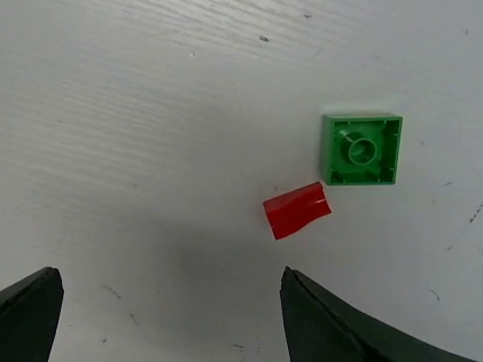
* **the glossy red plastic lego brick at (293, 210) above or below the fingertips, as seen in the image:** Above.
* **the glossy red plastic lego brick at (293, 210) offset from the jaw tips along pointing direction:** 0.073 metres.
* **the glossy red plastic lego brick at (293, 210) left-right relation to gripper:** Right.
